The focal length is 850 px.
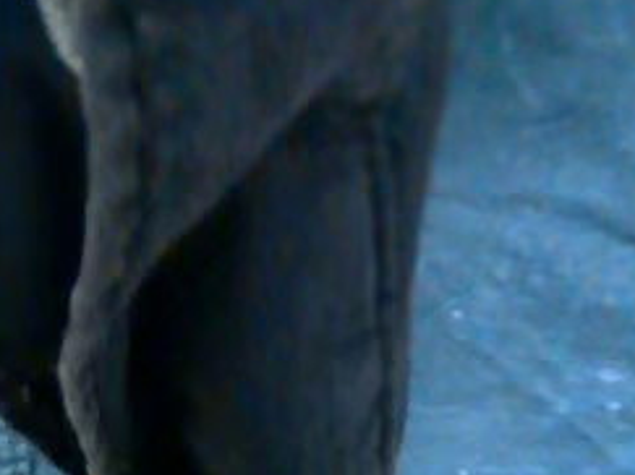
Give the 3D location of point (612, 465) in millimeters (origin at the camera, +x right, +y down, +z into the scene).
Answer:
(68, 53, 191)

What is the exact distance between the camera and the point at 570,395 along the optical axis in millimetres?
185

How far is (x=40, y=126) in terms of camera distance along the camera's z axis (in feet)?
0.517

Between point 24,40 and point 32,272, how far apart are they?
0.042 metres

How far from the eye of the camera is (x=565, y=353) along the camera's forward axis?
18.2 cm

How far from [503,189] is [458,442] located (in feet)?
0.186

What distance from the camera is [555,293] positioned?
7.01 inches

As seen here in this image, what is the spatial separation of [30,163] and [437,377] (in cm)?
9.3

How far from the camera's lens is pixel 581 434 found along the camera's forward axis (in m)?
0.188

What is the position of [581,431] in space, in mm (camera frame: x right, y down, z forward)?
(59, 44, 188)

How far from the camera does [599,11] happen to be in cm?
16.5

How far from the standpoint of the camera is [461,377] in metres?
0.180

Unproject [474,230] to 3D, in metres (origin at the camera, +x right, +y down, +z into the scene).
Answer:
(0.032, -0.001, 0.172)

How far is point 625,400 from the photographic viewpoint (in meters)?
0.187

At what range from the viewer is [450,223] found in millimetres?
171
